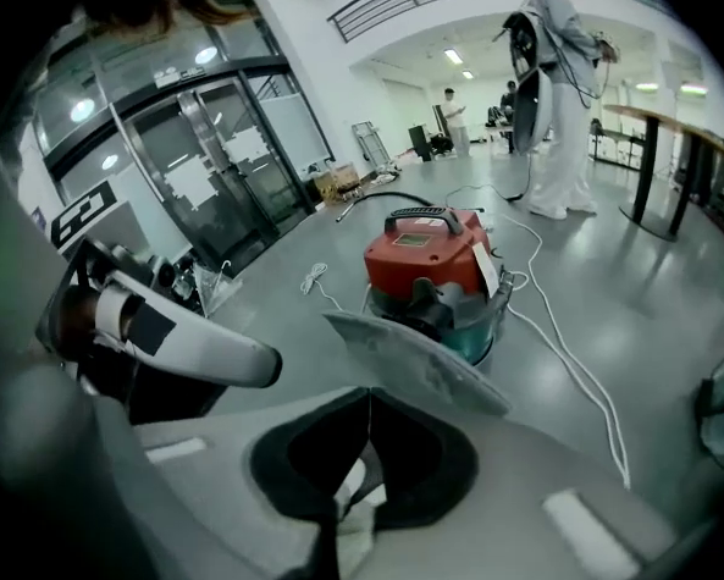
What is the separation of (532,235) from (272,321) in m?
1.60

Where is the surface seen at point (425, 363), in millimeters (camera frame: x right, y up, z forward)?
(71, -82, 190)

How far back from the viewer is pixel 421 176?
2.30m

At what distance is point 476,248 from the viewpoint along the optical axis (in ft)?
0.83

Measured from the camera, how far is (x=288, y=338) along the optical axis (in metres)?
0.91

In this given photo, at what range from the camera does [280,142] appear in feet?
6.88

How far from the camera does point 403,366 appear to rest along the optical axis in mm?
223

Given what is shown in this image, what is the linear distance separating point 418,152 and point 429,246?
5.13 metres

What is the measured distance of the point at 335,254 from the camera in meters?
1.39

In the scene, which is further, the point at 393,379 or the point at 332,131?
the point at 332,131

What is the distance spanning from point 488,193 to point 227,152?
2884 mm

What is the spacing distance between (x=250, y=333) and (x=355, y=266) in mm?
806

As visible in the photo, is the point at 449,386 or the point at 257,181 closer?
the point at 449,386

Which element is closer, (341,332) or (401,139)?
(341,332)

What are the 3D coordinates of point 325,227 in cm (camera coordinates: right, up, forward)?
(-40.9, 69.4, 198.2)

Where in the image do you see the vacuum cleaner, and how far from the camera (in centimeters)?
(426, 260), 24.8 centimeters

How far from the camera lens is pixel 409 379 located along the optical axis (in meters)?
0.22

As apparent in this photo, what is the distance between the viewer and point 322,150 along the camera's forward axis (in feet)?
8.87
